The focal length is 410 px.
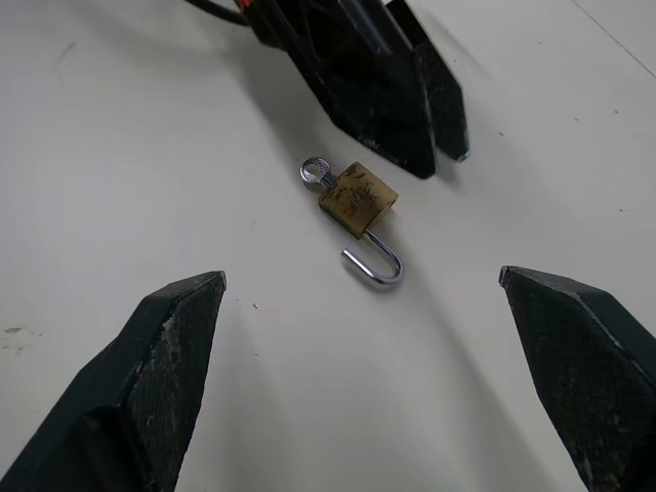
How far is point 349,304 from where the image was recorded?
0.15m

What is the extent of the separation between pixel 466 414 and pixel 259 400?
0.07 meters

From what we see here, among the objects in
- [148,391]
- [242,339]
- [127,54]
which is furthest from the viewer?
[127,54]

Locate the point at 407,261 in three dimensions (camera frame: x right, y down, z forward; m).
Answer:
(0.034, 0.007, 0.165)

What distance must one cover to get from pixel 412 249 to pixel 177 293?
11.0cm

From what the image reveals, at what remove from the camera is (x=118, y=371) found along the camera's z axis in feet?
0.20

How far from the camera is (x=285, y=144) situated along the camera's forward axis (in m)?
0.18

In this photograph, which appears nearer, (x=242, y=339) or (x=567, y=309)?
(x=567, y=309)

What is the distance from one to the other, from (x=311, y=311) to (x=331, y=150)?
76 mm

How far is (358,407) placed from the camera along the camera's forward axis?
0.14 m

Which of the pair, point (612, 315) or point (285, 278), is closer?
point (612, 315)

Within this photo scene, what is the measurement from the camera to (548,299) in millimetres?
82

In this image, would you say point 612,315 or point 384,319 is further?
point 384,319

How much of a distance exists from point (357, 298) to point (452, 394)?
0.05 meters

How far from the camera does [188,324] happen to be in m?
0.08

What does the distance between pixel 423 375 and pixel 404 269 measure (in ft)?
0.14

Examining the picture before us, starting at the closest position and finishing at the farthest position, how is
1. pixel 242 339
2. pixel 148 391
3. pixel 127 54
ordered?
pixel 148 391, pixel 242 339, pixel 127 54

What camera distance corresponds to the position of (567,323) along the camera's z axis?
75 mm

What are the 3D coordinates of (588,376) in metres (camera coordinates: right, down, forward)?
(0.046, 0.023, 0.070)

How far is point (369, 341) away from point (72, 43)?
7.63 inches

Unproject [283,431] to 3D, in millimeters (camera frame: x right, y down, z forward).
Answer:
(-13, 59, 127)

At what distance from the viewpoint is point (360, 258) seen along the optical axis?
6.36 inches

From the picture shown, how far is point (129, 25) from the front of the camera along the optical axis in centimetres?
19.8
